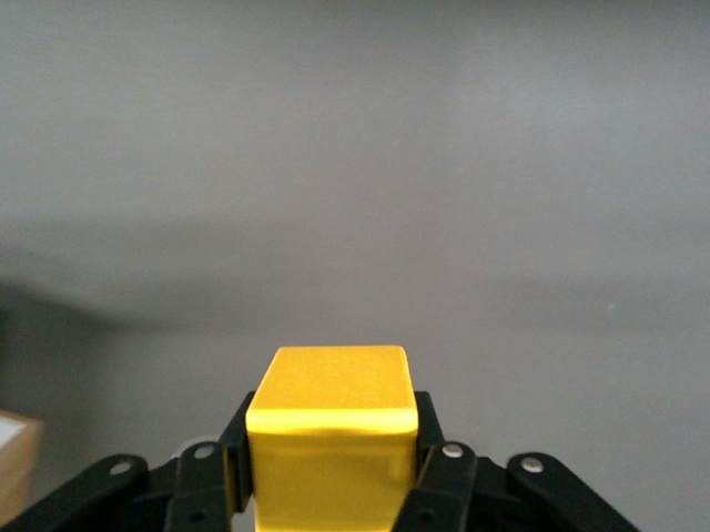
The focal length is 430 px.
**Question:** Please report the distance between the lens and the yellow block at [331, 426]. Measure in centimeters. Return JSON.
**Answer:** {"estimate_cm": 11.6}

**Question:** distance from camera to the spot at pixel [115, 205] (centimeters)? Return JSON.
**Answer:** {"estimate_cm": 44.5}

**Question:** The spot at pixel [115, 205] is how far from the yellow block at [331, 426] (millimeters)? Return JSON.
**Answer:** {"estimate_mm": 425}

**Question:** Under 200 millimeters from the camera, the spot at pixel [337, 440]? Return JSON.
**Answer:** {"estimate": true}

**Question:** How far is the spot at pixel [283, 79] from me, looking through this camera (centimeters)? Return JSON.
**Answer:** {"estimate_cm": 40.7}

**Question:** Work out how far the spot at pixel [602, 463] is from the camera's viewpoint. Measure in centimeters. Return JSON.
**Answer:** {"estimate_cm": 56.6}

